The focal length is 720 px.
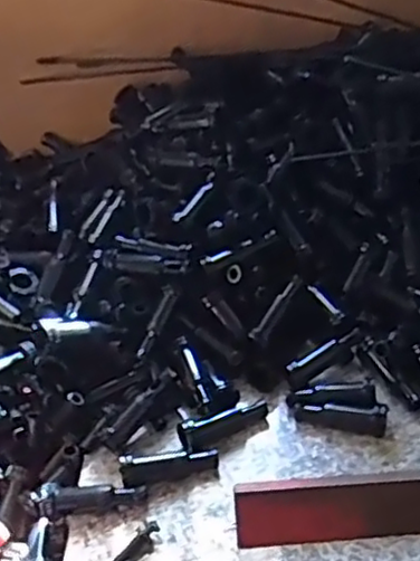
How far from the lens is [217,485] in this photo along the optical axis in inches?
19.02

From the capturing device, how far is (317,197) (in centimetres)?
63.5

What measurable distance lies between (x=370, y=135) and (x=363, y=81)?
0.04 m

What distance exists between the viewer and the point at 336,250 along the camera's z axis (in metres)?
0.63

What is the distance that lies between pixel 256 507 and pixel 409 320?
0.21 metres

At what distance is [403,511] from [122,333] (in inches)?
9.48

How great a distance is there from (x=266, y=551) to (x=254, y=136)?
14.11 inches

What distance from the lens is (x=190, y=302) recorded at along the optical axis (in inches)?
22.41

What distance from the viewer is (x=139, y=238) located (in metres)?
0.59

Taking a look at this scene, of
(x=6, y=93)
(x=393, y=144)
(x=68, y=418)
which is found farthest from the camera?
(x=6, y=93)

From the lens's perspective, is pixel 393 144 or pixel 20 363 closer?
pixel 20 363

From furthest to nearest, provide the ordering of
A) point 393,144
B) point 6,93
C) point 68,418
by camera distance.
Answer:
point 6,93, point 393,144, point 68,418

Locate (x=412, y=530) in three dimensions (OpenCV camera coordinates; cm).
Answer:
(13.1, 16.1, 43.9)

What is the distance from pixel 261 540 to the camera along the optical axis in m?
0.44

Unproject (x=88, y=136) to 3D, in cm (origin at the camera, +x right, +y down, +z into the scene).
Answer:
(-11.7, -13.6, 78.3)

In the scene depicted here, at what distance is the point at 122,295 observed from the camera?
0.57 metres

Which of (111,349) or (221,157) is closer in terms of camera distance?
(111,349)

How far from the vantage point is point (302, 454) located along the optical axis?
49.8cm

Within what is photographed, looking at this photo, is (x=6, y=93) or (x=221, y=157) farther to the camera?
(x=6, y=93)

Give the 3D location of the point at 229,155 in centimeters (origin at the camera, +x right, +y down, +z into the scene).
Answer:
(1.8, -9.8, 63.1)

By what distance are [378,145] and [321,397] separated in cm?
22.6

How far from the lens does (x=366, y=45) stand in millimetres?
689

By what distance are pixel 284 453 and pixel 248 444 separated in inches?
1.08
